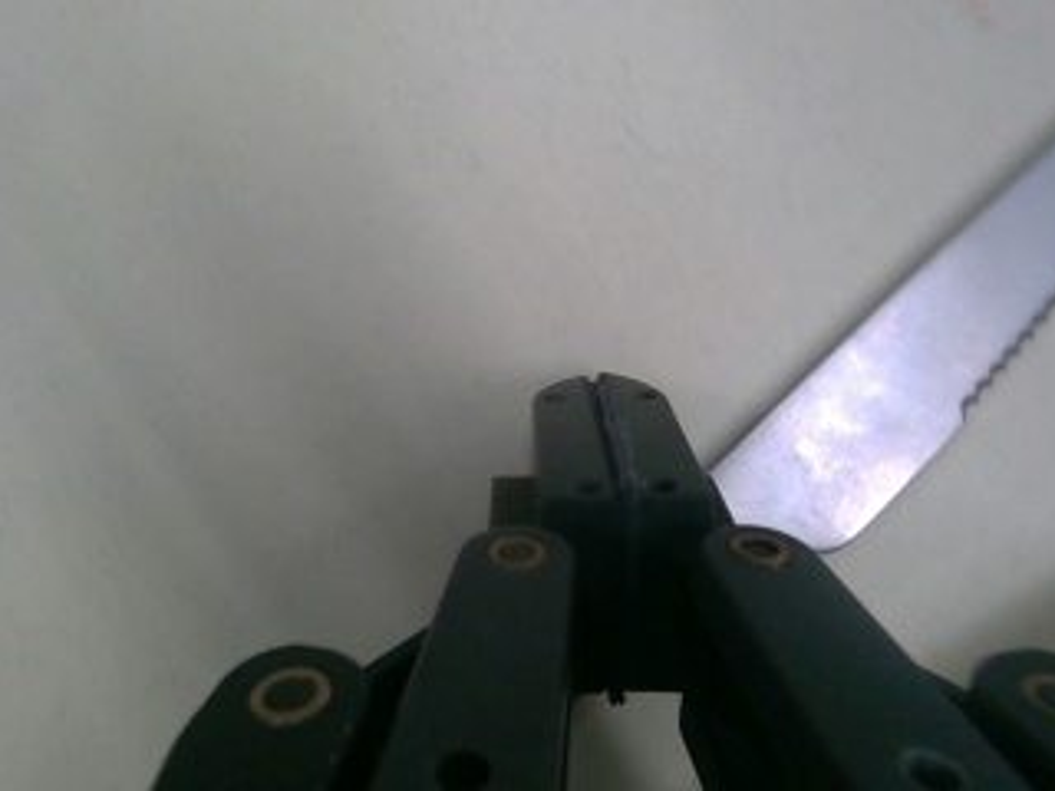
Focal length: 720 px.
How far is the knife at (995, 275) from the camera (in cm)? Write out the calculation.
Actual size ≈ 1.8 cm
Edges: (956, 236), (1040, 320)
Apparent size = sqrt((1040 - 956)^2 + (320 - 236)^2) = 119 px
Distance from the camera = focal length * actual size / apparent size = 720 * 1.8 / 119 = 10.9 cm
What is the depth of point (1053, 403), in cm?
10.6
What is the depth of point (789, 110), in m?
0.112
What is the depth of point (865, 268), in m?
0.110
